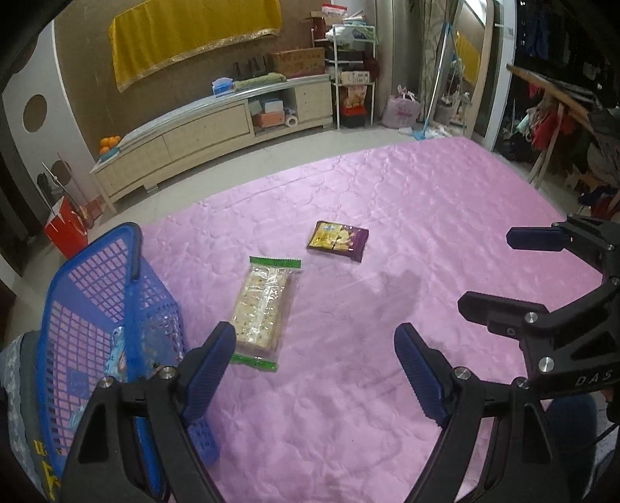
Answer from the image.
In the actual world, the long cracker packet near <263, 305> is how far from the point at <197, 193>? 112.0 centimetres.
Depth of the point at <391, 376> from the viewer? 19.5 centimetres.
Need the camera-distance difference: the small purple snack pouch near <337, 240> minus the long cracker packet near <263, 305>. 5.0 centimetres.
Give me the depth of the pink-covered desk near <426, 216>. 32.2 centimetres.
What depth does the camera see the point at <361, 113> at? 139.5 centimetres.
Depth of the point at <197, 193> from the viewer? 111.8 centimetres.
What distance separates the point at <304, 120> from the camera? 136.3 centimetres.
